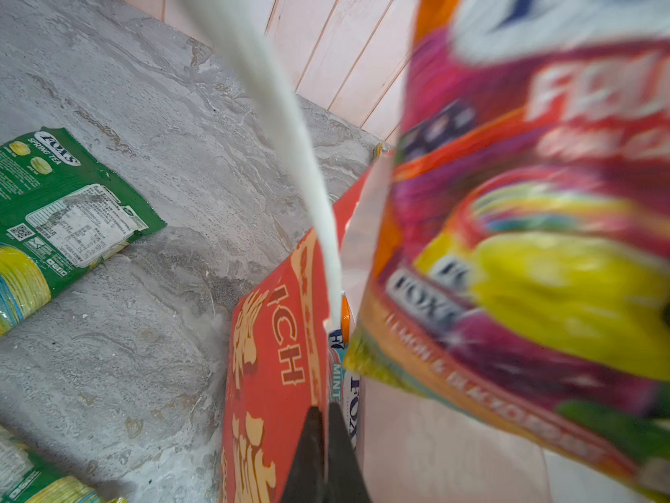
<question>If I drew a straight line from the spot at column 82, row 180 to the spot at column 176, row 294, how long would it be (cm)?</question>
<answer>about 13.4 cm</answer>
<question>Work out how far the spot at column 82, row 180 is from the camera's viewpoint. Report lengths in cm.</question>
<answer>about 26.5 cm</answer>
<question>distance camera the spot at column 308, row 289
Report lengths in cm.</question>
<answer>about 12.0 cm</answer>
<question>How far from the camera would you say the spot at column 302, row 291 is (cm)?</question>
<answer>about 12.5 cm</answer>
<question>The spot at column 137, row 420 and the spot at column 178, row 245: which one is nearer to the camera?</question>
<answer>the spot at column 137, row 420</answer>
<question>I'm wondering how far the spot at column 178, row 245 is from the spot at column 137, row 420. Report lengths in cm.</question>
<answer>about 16.2 cm</answer>
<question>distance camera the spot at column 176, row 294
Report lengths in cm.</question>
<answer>about 29.1 cm</answer>
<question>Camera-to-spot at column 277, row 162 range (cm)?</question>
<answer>about 43.2 cm</answer>
